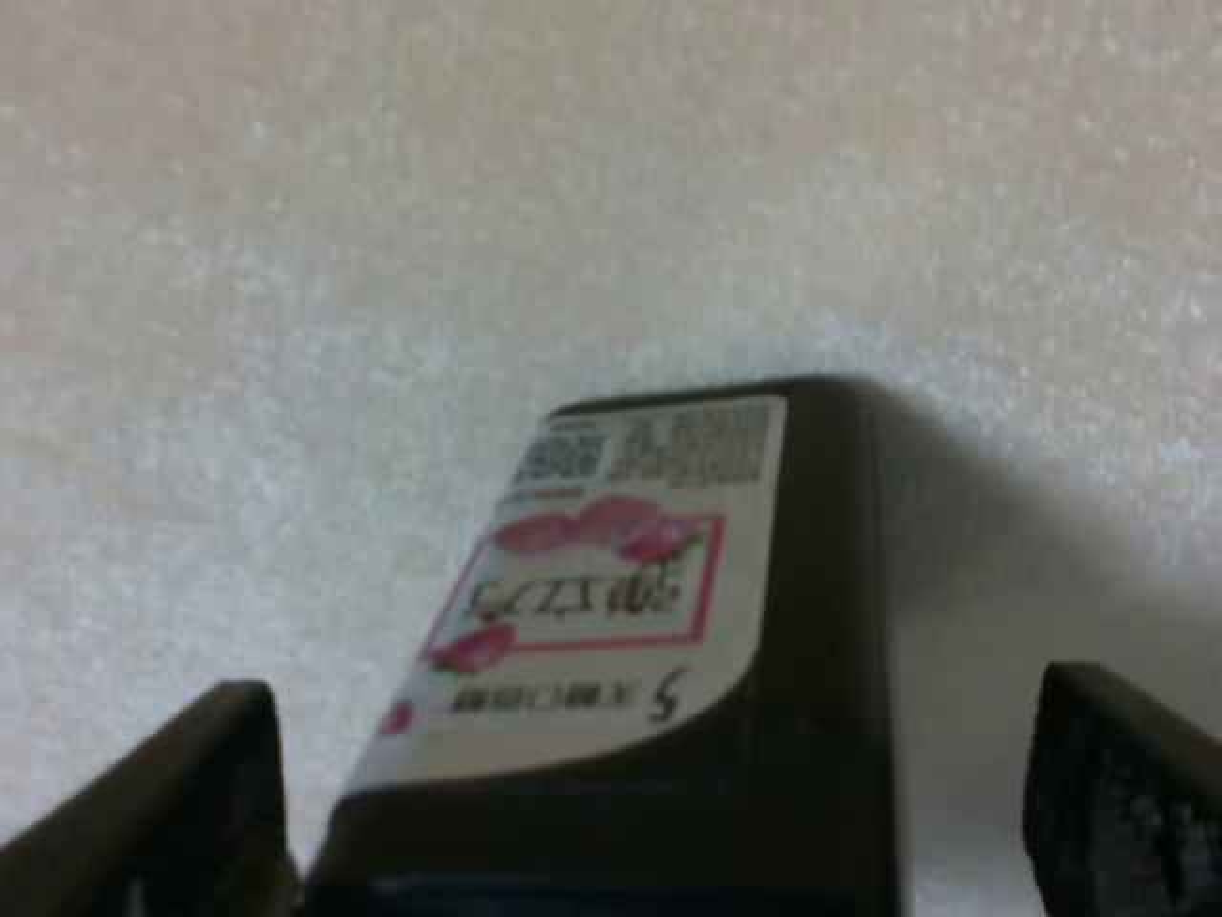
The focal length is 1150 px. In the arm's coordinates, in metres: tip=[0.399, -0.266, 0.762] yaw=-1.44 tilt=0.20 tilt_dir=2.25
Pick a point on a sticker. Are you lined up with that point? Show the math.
Sticker: pixel (600, 619)
Going straight down, the gripper lands at: (688, 563)
Offset right in the image ≈ -0.003 m
Offset up in the image ≈ 0.026 m (measured in the arm's xy plane; from this camera angle, the point appears below the landing spot)
Image right, in the arm's axes = (cos(yaw), sin(yaw)) = (cos(-1.44), sin(-1.44)) = (0.130, -0.991)
Image up, in the arm's axes = (-sin(yaw), cos(yaw)) = (0.991, 0.130)
Move = offset right * image right + offset up * image up = -0.003 * (0.130, -0.991) + 0.026 * (0.991, 0.130) = (0.025, 0.006) m
New position = tip + move = (0.399, -0.266) + (0.025, 0.006) = (0.424, -0.260) m
Length of the move = sqrt(0.025^2 + 0.006^2) = 0.026 m
Lined up (within 0.02 m)? 0.026 >= 0.02, so no
